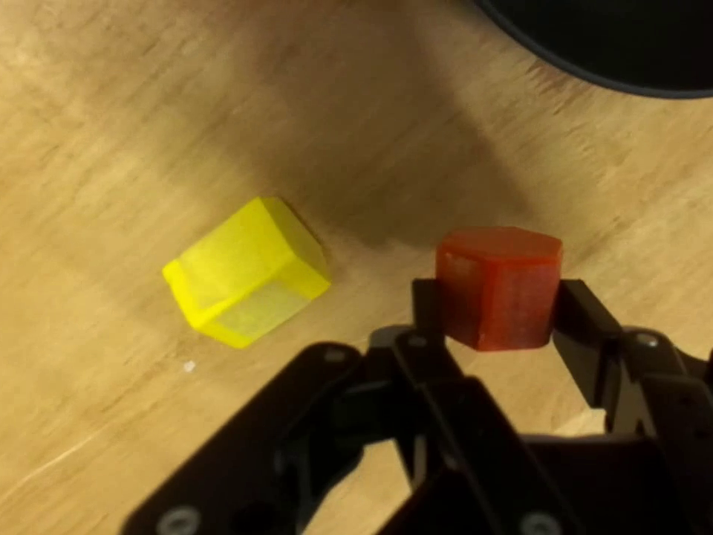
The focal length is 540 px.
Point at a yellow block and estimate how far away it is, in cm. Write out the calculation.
Location: (243, 271)
Edge pixels: (187, 322), (309, 230)
Apparent size = √((309 - 187)² + (322 - 230)²) = 153 px
Actual size ≈ 5.1 cm
Distance = focal length · actual size / apparent size = 540 · 5.1 / 153 = 18.0 cm
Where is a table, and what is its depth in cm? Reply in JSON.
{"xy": [79, 401], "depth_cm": 21.8}
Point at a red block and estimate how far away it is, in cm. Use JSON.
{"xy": [499, 290], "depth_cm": 15.1}
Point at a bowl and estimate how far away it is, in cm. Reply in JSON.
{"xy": [682, 49], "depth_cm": 16.0}
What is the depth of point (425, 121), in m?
0.195
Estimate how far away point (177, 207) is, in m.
0.193
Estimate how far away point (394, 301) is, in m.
0.223
